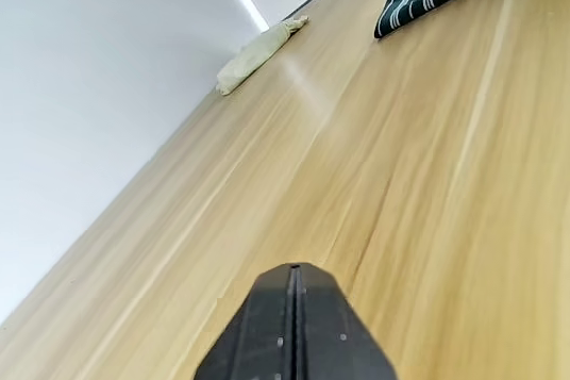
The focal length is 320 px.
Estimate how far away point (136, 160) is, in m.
0.738
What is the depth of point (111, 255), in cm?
43.6
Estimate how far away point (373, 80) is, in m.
0.287
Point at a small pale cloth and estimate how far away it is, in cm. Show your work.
Location: (260, 50)
Edge pixels: (216, 88), (294, 19)
Apparent span = sqrt((294 - 216)^2 + (88 - 19)^2) = 104 px
Physical span ≈ 20.9 cm
Depth = focal length * physical span / apparent span = 320 * 20.9 / 104 = 64.3 cm
